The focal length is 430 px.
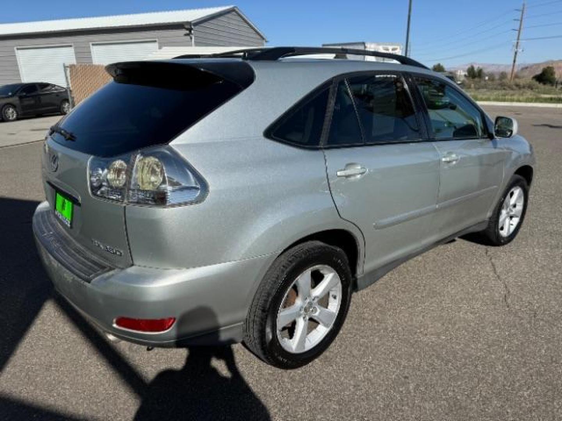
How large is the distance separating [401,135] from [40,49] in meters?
25.2

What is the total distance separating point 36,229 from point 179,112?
128cm

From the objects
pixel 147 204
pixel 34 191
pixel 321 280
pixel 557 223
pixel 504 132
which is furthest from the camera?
pixel 34 191

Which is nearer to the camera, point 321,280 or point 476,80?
point 321,280

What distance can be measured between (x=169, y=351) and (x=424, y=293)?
1.96 meters

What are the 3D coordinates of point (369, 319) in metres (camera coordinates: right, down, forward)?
(0.62, 0.77, 2.98)

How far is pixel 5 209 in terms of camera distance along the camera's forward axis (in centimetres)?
529

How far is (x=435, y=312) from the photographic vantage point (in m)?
3.08

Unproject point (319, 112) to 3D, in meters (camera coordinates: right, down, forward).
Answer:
(0.22, -0.55, 2.39)

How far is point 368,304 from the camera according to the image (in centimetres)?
318

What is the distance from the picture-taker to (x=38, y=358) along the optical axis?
101 inches

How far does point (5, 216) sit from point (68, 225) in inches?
137

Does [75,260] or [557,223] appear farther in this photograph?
[557,223]

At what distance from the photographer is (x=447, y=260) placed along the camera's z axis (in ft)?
13.0

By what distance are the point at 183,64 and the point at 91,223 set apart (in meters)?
0.92

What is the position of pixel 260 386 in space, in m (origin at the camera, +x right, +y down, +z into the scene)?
(-0.11, 0.97, 2.35)

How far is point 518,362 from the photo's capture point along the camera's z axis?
2529 mm

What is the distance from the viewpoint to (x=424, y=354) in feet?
8.56

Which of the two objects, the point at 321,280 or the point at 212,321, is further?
the point at 321,280

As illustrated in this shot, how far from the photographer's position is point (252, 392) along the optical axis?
230 centimetres

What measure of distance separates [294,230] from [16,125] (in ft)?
54.5

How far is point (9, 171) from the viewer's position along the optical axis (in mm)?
7691

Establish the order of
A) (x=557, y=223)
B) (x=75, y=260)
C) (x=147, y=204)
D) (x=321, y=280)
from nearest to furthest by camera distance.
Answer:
(x=147, y=204) → (x=75, y=260) → (x=321, y=280) → (x=557, y=223)
